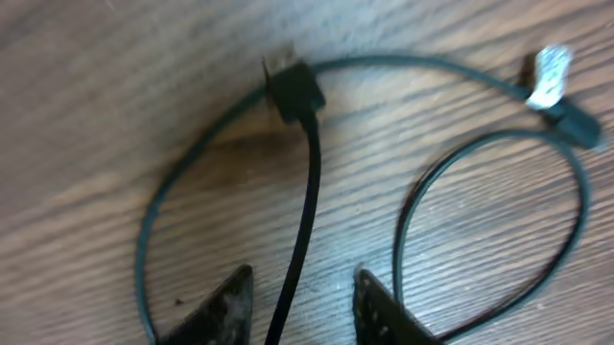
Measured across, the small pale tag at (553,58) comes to 0.010 m.
